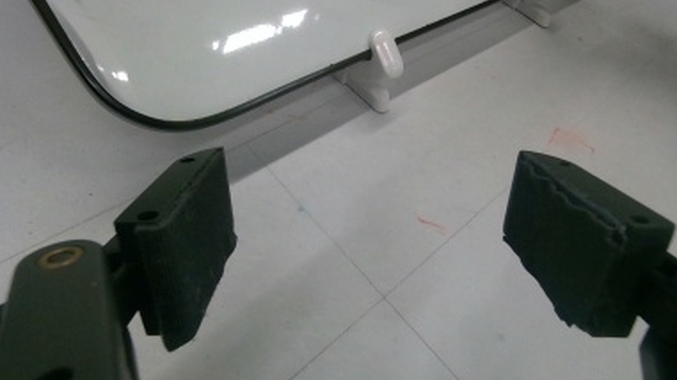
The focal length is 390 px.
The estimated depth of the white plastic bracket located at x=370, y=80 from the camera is 19.2cm.
